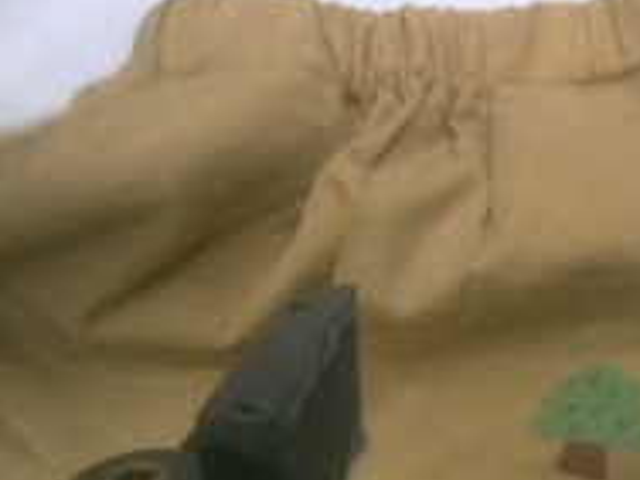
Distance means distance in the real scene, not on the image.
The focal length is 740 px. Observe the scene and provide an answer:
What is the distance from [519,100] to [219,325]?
0.11 metres

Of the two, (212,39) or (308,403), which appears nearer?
(308,403)

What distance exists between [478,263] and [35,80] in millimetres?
212

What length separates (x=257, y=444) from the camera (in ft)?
0.23

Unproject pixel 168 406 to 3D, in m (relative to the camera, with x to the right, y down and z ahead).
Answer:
(-0.040, 0.045, 0.210)

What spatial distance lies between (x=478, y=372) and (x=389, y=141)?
0.242 feet

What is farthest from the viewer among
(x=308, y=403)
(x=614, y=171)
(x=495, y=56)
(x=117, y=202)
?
(x=495, y=56)

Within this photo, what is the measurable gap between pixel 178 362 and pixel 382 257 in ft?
0.22

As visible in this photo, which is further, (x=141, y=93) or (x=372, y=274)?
(x=141, y=93)

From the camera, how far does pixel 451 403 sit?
0.585 feet

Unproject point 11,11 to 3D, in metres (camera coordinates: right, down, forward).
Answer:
(-0.124, -0.094, 0.345)

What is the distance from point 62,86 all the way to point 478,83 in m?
0.17

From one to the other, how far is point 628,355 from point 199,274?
0.12 m

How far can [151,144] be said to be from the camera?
0.698ft

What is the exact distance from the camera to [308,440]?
7.4cm

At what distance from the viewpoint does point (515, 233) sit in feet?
0.59

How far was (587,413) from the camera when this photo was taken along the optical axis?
6.55 inches

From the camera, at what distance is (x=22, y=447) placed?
0.22 metres

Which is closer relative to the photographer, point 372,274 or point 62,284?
point 372,274

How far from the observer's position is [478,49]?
247 mm

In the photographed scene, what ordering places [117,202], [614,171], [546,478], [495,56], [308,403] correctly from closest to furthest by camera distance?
1. [308,403]
2. [546,478]
3. [614,171]
4. [117,202]
5. [495,56]

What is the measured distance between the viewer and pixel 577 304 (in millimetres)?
175

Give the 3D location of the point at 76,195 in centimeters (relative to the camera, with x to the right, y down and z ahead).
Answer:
(-6.2, -1.1, 21.1)
